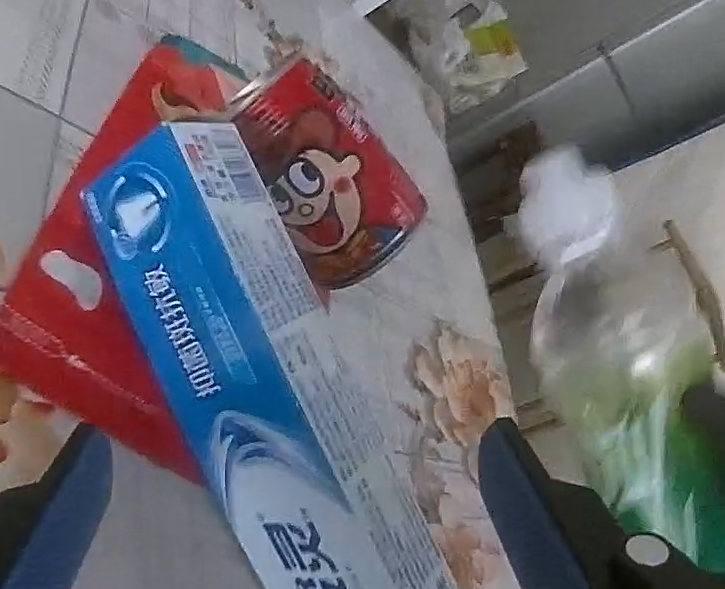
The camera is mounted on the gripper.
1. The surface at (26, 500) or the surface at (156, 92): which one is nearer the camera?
The surface at (26, 500) is closer to the camera.
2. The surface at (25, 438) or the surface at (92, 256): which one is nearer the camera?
The surface at (25, 438) is closer to the camera.
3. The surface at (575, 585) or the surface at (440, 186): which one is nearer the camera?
The surface at (575, 585) is closer to the camera.
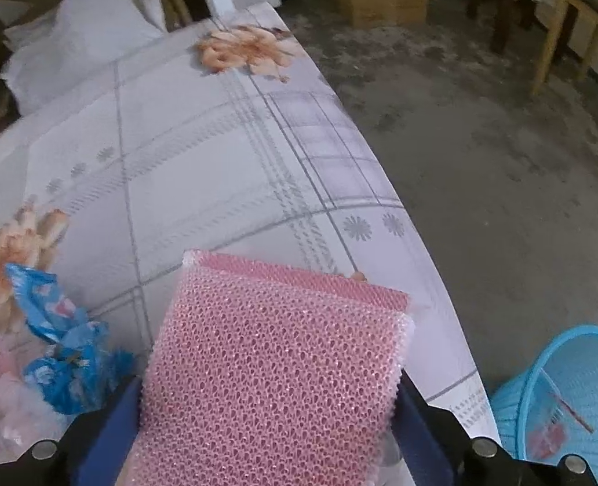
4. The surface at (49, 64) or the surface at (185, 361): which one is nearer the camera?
The surface at (185, 361) is closer to the camera.
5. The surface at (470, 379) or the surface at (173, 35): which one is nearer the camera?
The surface at (470, 379) is closer to the camera.
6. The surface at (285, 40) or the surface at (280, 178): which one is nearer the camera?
The surface at (280, 178) is closer to the camera.
